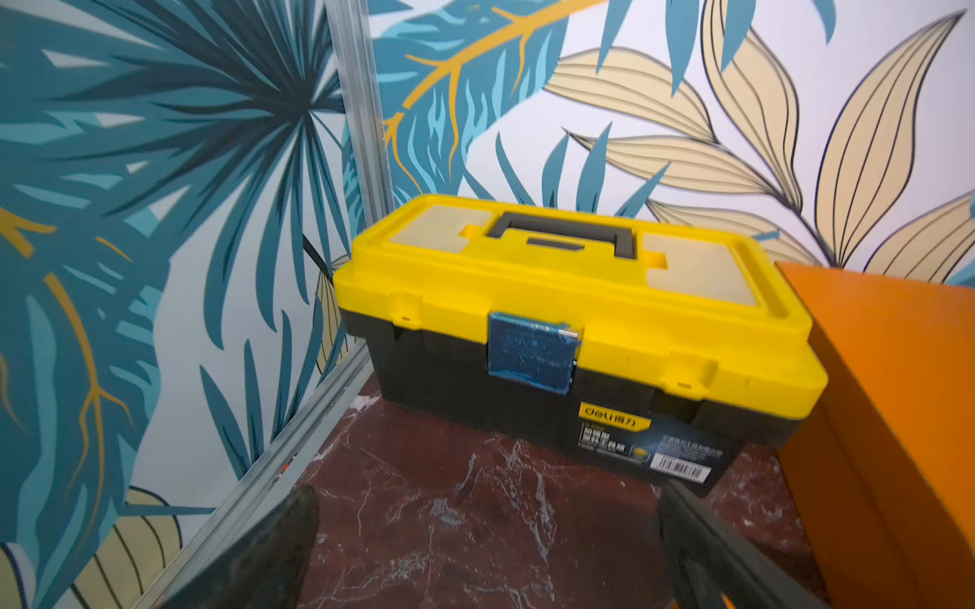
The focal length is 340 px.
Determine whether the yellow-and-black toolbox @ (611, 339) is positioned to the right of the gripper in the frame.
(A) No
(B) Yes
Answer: (B) Yes
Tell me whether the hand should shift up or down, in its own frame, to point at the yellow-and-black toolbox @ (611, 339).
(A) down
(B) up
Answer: (A) down
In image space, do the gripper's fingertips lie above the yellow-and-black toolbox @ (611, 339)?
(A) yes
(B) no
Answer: (B) no
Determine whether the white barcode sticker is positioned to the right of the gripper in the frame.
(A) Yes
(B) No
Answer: (A) Yes
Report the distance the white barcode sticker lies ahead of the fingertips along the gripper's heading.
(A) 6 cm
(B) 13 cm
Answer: (B) 13 cm
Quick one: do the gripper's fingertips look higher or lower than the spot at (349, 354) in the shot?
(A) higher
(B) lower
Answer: (B) lower
